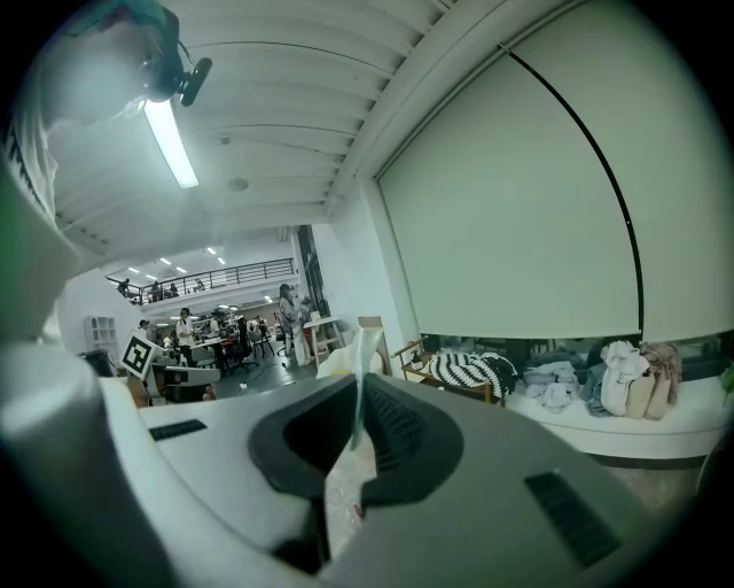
* **closest to lens, the spot at pixel x=240, y=279 or the spot at pixel x=350, y=335:** the spot at pixel x=350, y=335
* **closest to lens, the spot at pixel x=240, y=219 or the spot at pixel x=276, y=349:** the spot at pixel x=240, y=219
* **closest to lens, the spot at pixel x=424, y=217 or the spot at pixel x=318, y=364:** the spot at pixel x=424, y=217
* **estimated depth of the spot at pixel x=385, y=214:** 1.85 m
* **the spot at pixel x=350, y=335 / the spot at pixel x=385, y=214 distance:** 1.89 m
